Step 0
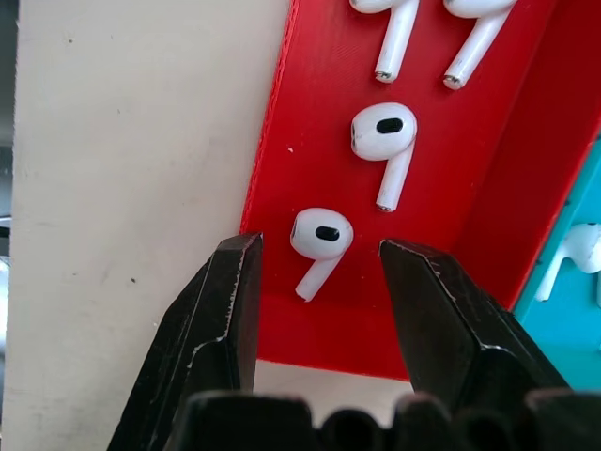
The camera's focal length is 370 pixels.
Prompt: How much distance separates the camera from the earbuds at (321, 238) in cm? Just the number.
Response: 10.5

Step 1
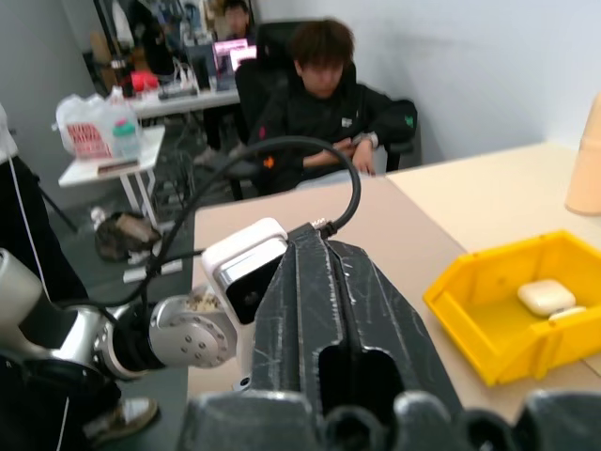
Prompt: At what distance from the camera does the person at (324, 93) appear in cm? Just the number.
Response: 128.3

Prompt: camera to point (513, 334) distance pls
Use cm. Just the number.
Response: 38.7

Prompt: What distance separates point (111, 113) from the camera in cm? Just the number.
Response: 142.5

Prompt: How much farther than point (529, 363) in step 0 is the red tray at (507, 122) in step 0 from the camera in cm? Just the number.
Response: 4.9

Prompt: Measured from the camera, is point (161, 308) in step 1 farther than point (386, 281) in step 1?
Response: yes

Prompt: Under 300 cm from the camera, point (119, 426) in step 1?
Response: yes

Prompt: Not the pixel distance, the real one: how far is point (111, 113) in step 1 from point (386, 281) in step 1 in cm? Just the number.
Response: 160.0

